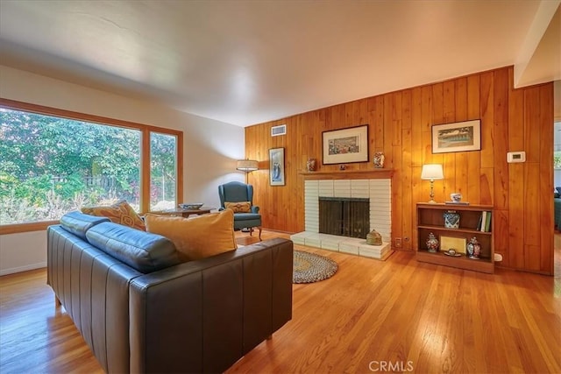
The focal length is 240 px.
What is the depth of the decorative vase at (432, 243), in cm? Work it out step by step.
Edges: (433, 232), (430, 252)
True size ≈ 26.7 cm
Size in the image = √((433 - 430)² + (252 - 232)²) = 20 px
Depth = focal length × true size / size in the image = 240 × 26.7 / 20 = 320.4 cm
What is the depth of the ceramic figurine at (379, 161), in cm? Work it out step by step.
Edges: (379, 151), (379, 168)
True size ≈ 26.5 cm
Size in the image = 168 - 151 = 17 px
Depth = focal length × true size / size in the image = 240 × 26.5 / 17 = 374.1 cm
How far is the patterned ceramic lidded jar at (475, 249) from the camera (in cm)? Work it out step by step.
Edges: (474, 236), (474, 259)
True size ≈ 28.0 cm
Size in the image = 259 - 236 = 23 px
Depth = focal length × true size / size in the image = 240 × 28.0 / 23 = 292.2 cm
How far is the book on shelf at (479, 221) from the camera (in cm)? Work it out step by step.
Edges: (481, 213), (477, 230)
True size ≈ 21.8 cm
Size in the image = √((481 - 477)² + (230 - 213)²) = 17 px
Depth = focal length × true size / size in the image = 240 × 21.8 / 17 = 307.8 cm
